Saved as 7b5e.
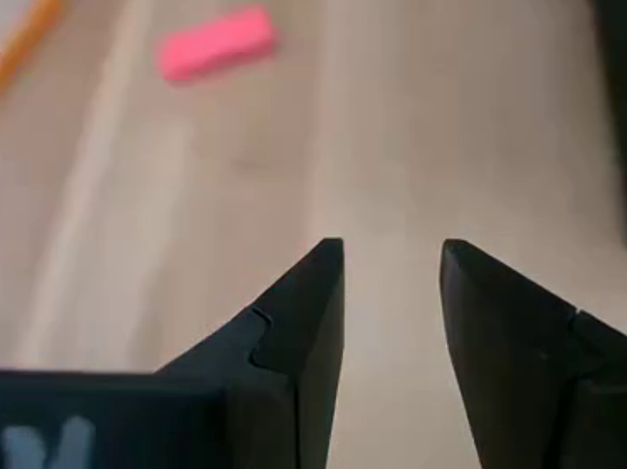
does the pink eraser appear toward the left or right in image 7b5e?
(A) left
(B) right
(A) left

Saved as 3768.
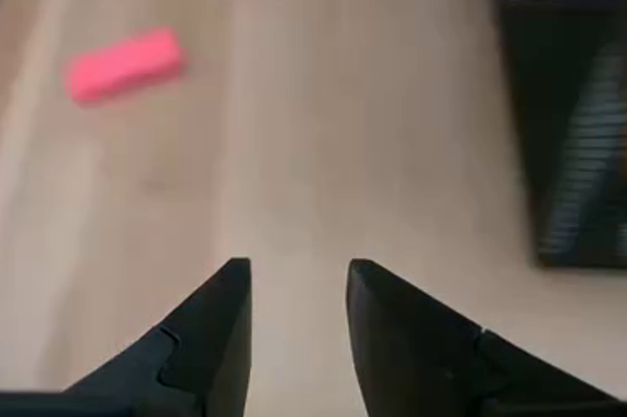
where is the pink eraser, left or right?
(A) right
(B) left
(B) left

